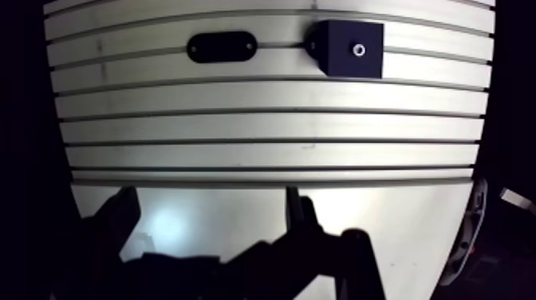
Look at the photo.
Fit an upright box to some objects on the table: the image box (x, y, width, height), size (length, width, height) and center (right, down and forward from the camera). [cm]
- black oval plate: [187, 31, 71, 32]; [10.1, 4.3, 2.3]; [-6.7, -15.1, 42.5] cm

